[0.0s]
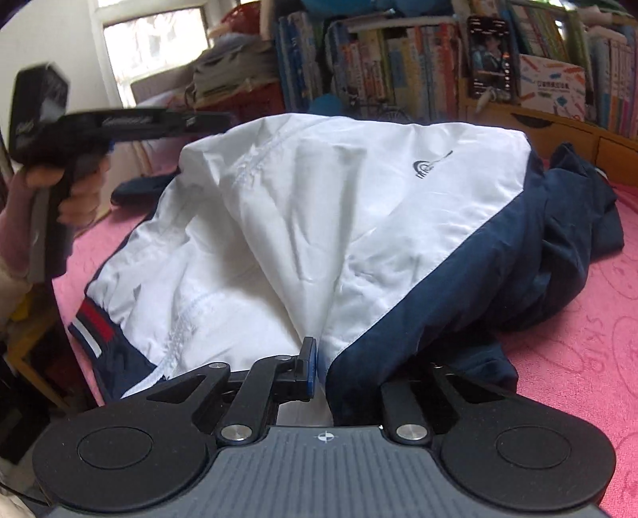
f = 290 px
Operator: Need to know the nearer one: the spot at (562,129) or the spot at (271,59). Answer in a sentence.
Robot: The spot at (562,129) is closer to the camera.
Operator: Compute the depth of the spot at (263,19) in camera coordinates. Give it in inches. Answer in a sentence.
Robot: The camera is 17.7 inches from the spot at (263,19).
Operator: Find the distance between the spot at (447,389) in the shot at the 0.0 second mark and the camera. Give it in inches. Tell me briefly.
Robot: Roughly 2.8 inches from the viewpoint.
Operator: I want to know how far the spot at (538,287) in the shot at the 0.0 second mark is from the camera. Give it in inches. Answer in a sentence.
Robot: I'd estimate 4.8 inches.
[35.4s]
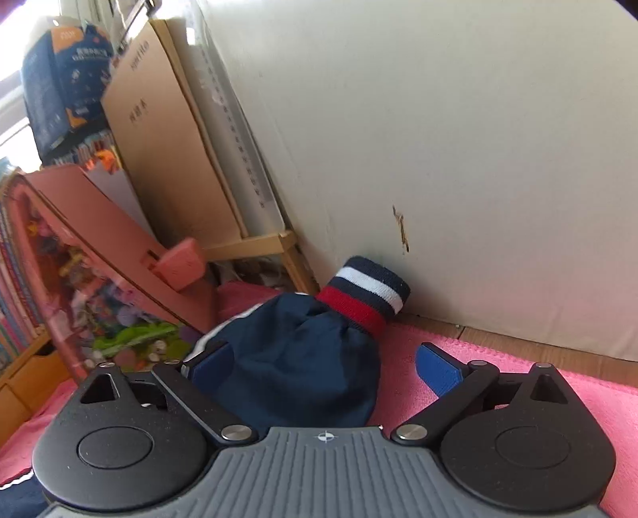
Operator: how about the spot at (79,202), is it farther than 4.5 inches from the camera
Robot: Yes
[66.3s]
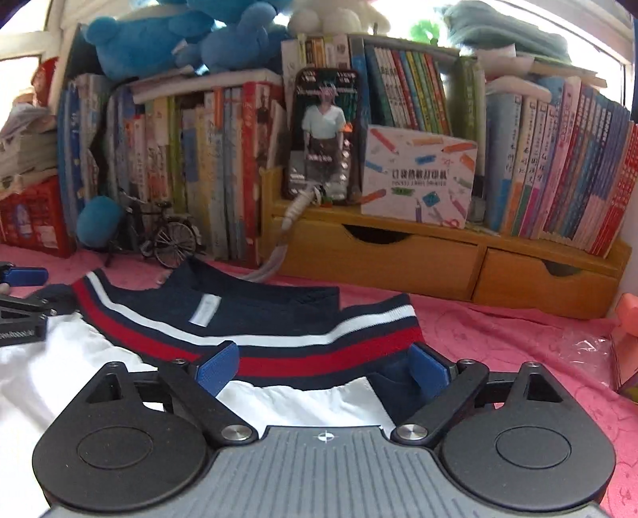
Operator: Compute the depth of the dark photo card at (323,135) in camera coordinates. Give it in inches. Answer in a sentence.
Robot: The depth is 11.9 inches.
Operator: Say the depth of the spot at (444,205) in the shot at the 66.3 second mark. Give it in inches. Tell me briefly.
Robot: 10.9 inches or so.
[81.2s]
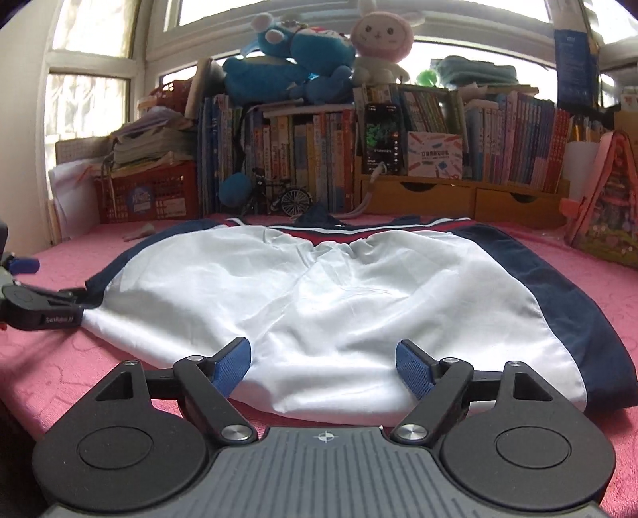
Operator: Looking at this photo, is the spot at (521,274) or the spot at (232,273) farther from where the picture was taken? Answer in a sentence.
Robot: The spot at (232,273) is the farther one.
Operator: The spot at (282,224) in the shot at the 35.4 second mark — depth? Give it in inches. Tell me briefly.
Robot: About 9.0 inches.
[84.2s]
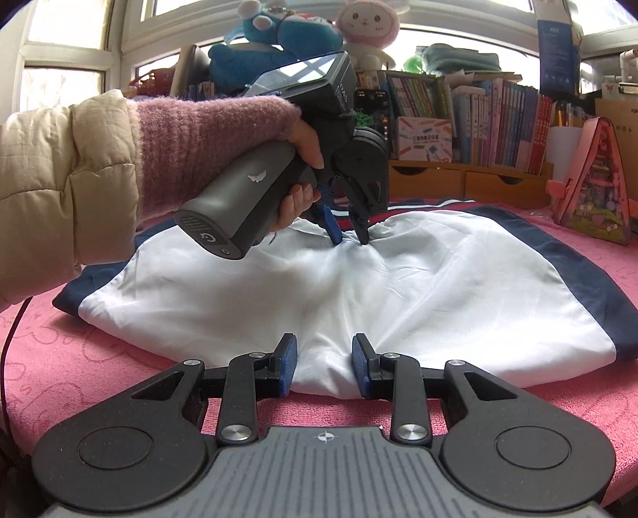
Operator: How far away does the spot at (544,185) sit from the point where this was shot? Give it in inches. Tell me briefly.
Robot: About 21.2 inches.
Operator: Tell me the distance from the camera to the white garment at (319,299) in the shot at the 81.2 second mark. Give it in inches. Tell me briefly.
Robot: 8.5 inches.
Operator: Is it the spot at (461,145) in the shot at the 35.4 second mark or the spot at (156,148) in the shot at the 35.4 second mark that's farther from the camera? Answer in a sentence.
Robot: The spot at (156,148) in the shot at the 35.4 second mark is more distant.
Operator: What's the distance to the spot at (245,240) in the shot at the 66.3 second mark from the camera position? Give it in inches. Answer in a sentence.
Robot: It's roughly 13.7 inches from the lens.
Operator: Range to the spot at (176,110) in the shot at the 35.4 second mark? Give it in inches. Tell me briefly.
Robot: 8.1 inches from the camera.
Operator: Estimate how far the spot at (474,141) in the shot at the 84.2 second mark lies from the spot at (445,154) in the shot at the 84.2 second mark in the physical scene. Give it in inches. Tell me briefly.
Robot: About 3.4 inches, straight-line.
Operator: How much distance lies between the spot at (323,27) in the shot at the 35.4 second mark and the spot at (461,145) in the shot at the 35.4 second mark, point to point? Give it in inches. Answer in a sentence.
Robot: It comes to 3.6 inches.
